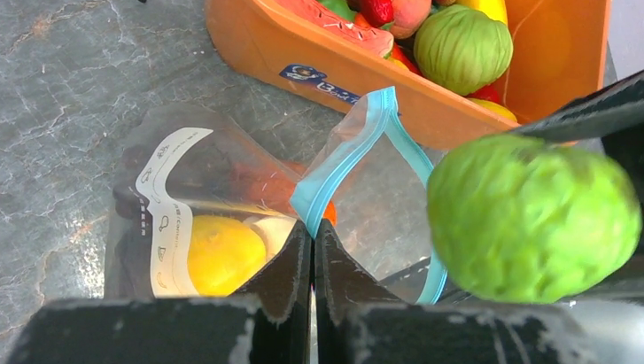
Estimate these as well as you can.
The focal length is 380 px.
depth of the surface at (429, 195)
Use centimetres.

Depth: 16.5 cm.

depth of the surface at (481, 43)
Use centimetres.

Depth: 35.7 cm.

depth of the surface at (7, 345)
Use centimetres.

Depth: 30.0 cm.

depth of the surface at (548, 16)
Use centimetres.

Depth: 44.0 cm.

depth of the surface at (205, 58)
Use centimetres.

Depth: 37.9 cm.

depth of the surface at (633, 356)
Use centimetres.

Depth: 63.8 cm.

